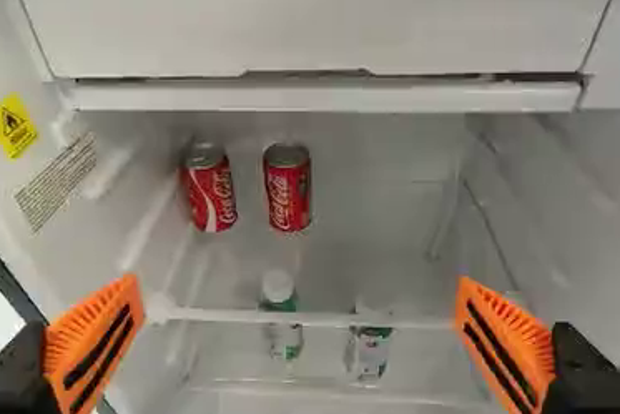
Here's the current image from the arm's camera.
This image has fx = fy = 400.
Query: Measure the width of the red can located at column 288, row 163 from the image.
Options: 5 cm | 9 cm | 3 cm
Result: 5 cm
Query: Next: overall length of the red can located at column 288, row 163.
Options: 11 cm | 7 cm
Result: 11 cm
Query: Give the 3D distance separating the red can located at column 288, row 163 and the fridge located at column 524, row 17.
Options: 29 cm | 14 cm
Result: 29 cm
